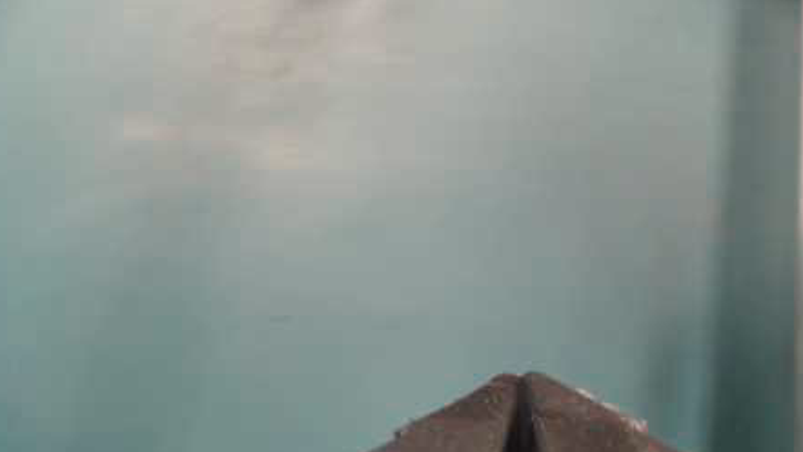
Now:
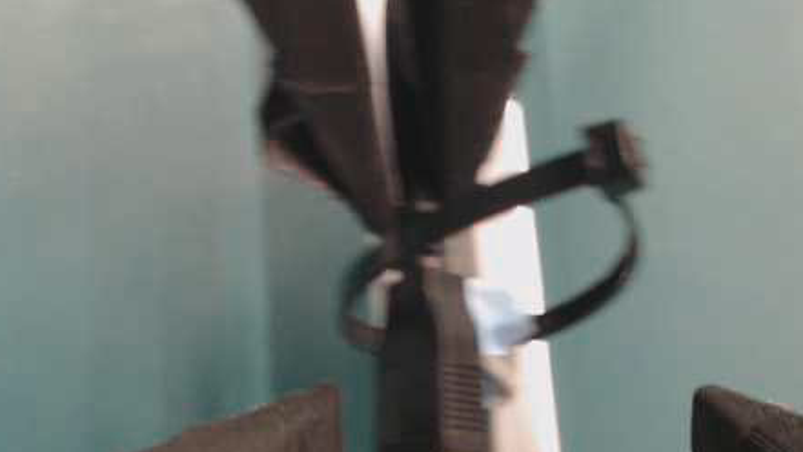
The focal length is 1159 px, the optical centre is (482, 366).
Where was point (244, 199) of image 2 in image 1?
[696, 235]
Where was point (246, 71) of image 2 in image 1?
[704, 146]
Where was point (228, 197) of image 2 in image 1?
[684, 231]
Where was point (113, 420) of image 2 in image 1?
[584, 373]
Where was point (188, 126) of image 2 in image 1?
[657, 176]
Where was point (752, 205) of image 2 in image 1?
out of view
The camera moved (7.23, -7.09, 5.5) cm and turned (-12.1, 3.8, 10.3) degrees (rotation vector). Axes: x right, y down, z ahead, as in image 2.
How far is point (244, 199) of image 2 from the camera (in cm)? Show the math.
In image 1: (696, 235)
Lens distortion: small
Without the rotation = (696, 235) rotated by (12.1, -3.8, -10.3) degrees = (576, -51)
Shift in x = 576 - 244 = 332 px
Pixels from centre = 576 - 482 = 94 px
Depth = (focal length * move right - pixels from centre * move ahead) / shift = (1159 * 7.23 - 94 * 5.5) / 332 = (8379.57 - 517) / 332 = 7862.57 / 332 = 23.7 cm
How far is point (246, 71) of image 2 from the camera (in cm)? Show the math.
In image 1: (704, 146)
Lens distortion: small
Without the rotation = (704, 146) rotated by (12.1, -3.8, -10.3) degrees = (570, -150)
Shift in x = 570 - 246 = 324 px
Pixels from centre = 570 - 482 = 88 px
Depth = (focal length * move right - pixels from centre * move ahead) / shift = (1159 * 7.23 - 88 * 5.5) / 324 = (8379.57 - 484) / 324 = 7895.57 / 324 = 24.4 cm
